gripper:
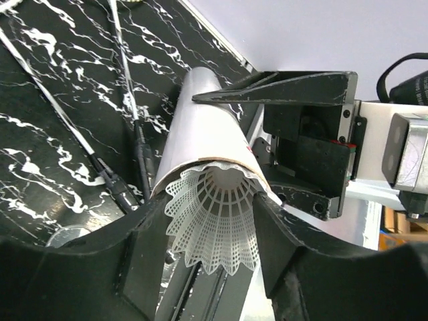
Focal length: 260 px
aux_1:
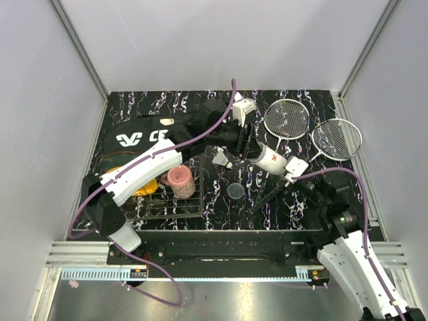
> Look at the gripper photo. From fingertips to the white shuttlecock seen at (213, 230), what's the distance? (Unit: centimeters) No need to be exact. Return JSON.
{"value_cm": 3}
